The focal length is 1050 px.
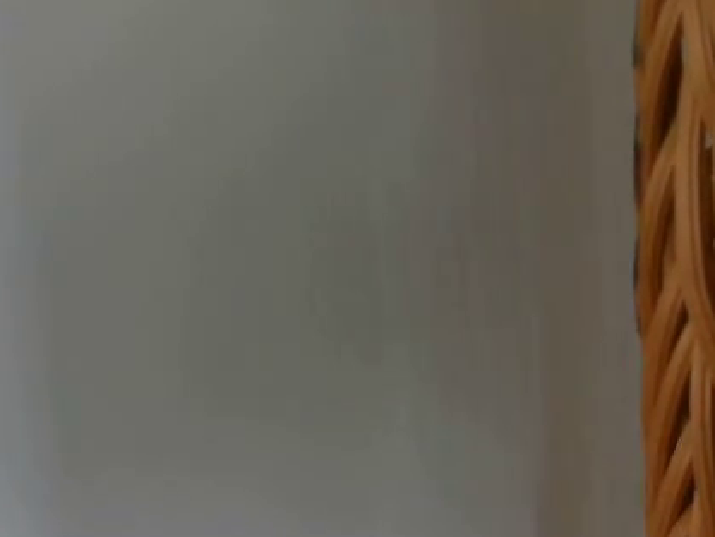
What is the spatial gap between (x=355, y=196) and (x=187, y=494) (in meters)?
0.057

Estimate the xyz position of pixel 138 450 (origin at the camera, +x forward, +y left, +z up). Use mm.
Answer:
(163, 34, -28)

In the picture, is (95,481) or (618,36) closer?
(95,481)

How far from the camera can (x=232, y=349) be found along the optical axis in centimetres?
16.9

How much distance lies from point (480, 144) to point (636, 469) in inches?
2.94

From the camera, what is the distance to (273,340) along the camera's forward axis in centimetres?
17.3

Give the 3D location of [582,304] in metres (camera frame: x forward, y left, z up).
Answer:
(0.204, -0.043, -0.007)

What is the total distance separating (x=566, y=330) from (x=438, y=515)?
1.72 inches

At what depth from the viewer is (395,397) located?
18.5cm

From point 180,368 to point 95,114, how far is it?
4.1 cm

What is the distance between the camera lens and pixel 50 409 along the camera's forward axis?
0.511ft

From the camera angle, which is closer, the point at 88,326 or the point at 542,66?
the point at 88,326

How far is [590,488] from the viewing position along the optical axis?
208 mm

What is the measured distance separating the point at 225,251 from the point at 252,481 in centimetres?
3.9

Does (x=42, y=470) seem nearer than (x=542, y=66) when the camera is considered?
Yes

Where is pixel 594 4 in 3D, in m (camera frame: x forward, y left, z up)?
(0.200, -0.044, 0.048)

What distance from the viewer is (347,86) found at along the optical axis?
177 millimetres

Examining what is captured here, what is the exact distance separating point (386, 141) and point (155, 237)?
44 millimetres

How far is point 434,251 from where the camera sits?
0.187 metres

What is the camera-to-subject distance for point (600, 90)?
0.662ft

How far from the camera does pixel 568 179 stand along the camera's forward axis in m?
0.201
